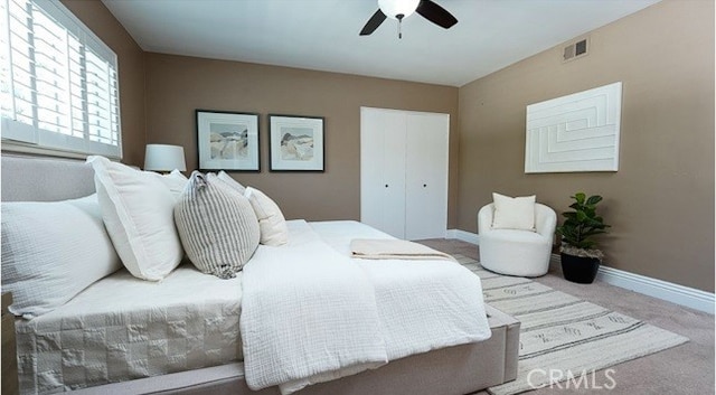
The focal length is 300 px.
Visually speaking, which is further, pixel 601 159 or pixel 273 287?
pixel 601 159

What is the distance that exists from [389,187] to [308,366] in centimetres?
365

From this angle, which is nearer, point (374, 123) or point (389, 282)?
point (389, 282)

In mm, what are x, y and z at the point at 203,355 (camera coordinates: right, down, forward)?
(-525, 534, 1020)

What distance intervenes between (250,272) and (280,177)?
293 centimetres

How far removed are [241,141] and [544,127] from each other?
3620 millimetres

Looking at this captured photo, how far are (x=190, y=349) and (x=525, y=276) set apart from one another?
117 inches

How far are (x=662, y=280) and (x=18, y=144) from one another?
440cm

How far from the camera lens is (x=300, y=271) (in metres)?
1.20

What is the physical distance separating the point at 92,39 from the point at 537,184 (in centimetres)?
443

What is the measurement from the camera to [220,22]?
2812mm

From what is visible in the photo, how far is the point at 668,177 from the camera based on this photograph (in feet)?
8.04

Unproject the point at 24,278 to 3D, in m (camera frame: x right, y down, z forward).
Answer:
(-0.97, 0.23, 0.87)

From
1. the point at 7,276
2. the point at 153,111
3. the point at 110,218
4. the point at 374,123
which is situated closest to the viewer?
the point at 7,276

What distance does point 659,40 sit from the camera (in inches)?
98.0

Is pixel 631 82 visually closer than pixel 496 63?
Yes

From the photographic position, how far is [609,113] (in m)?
2.82

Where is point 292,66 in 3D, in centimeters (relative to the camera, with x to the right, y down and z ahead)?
(-85, -170, 392)

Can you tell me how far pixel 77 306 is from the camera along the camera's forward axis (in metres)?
0.93

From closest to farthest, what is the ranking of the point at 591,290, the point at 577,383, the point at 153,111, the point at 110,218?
the point at 110,218 → the point at 577,383 → the point at 591,290 → the point at 153,111

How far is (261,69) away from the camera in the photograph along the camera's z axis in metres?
3.83

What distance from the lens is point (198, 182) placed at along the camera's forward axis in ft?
4.25

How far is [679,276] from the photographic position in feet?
7.88
